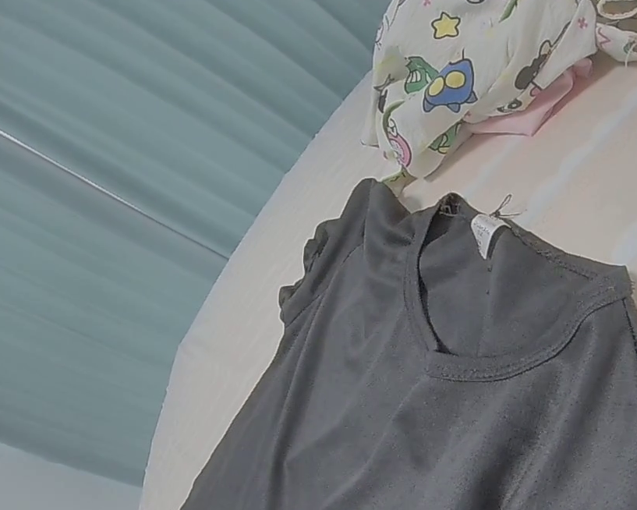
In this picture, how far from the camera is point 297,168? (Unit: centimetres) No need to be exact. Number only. 120
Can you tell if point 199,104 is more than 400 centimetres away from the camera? Nope
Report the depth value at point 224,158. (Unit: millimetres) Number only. 1682
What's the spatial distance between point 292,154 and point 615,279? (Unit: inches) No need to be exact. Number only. 64
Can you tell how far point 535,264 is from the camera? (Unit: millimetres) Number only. 184
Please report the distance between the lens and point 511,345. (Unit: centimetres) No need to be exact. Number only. 17
